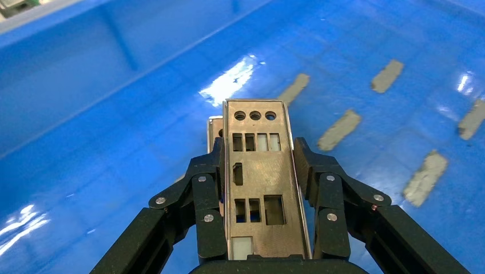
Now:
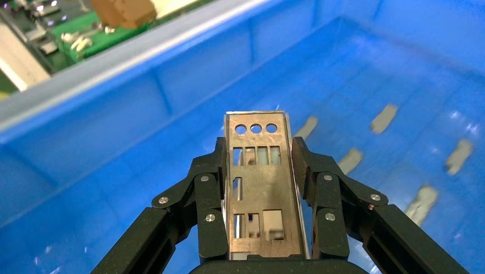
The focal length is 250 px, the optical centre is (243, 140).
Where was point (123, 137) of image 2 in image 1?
[74, 97]
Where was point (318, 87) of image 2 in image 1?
[310, 41]
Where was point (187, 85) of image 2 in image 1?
[152, 34]
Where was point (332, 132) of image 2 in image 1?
[325, 91]
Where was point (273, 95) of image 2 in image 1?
[258, 50]
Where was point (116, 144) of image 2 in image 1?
[65, 104]
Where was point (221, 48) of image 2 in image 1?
out of view
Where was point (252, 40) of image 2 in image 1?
out of view
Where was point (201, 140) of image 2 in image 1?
[170, 101]
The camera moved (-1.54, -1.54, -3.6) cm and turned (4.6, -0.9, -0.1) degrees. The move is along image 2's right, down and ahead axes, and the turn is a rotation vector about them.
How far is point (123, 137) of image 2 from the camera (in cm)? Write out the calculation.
Match in image 1: (74, 97)
Lens distortion: small
Corrected for the turn = (74, 97) rotated by (-4.6, 0.9, 0.1) degrees = (81, 117)
Disparity in x = 81 - 123 = -42 px
Pixels from centre = 81 - 243 = -162 px
Depth = (focal length * move right - pixels from centre * move ahead) / disparity = (250 * (-1.54) - (-162) * (-3.6)) / (-42) = (-385 - 583.2) / (-42) = -968.2 / (-42) = 23.1 cm
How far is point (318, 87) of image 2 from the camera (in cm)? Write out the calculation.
Match in image 1: (310, 41)
Lens distortion: small
Corrected for the turn = (310, 41) rotated by (-4.6, 0.9, 0.1) degrees = (312, 63)
Disparity in y = 63 - 87 = -24 px
Pixels from centre = 63 - 140 = -77 px
Depth = (focal length * move down - pixels from centre * move ahead) / disparity = (250 * (-1.54) - (-77) * (-3.6)) / (-24) = (-385 - 277.2) / (-24) = -662.2 / (-24) = 27.6 cm
